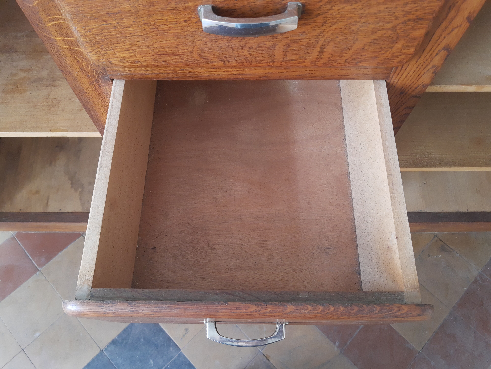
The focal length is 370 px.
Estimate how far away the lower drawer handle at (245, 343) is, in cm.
48.3
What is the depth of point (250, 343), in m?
0.47
